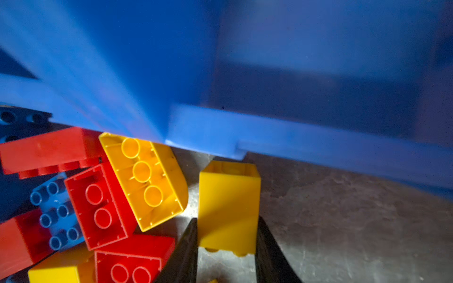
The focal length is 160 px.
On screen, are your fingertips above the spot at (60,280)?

Yes.

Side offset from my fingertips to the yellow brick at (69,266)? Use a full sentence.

The off-center distance of the yellow brick at (69,266) from the gripper centerline is 97 millimeters left.

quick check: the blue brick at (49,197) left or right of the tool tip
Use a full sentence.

The lateral correction needed for the blue brick at (49,197) is to the left.

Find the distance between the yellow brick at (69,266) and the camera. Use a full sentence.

The camera is separated from the yellow brick at (69,266) by 100 millimeters.

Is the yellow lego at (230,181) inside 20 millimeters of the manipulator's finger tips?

no

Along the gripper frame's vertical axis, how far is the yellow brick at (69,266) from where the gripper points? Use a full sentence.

Aligning the fingers with the yellow brick at (69,266), as seen in the wrist camera, takes a vertical move of 24 millimeters down.

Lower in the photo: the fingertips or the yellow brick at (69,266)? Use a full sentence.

In the photo, the yellow brick at (69,266) appears lower than the fingertips.

